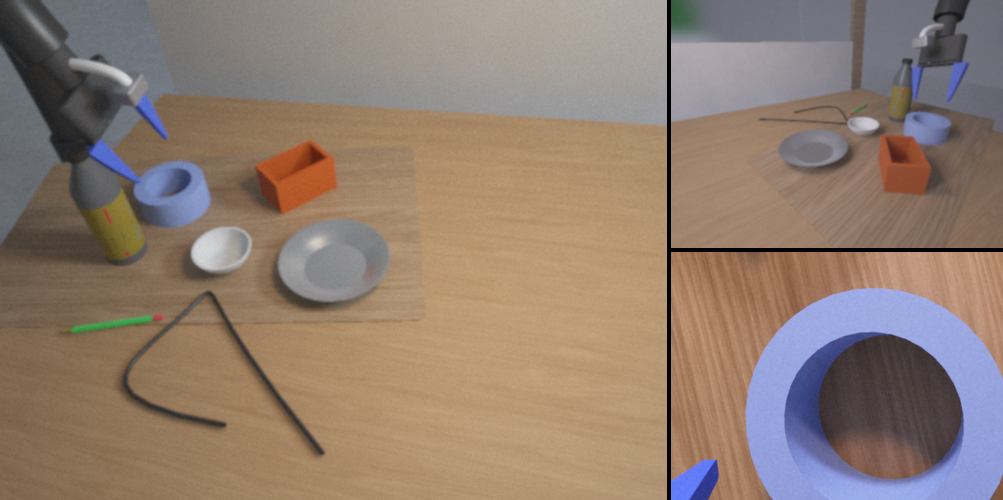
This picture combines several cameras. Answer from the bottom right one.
What distance along the pointing axis separates the jaws from the roll of tape in metres? Format: JSON
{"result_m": 0.067}
Before grasping the roll of tape, does the gripper need to go left? Format: JSON
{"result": true}
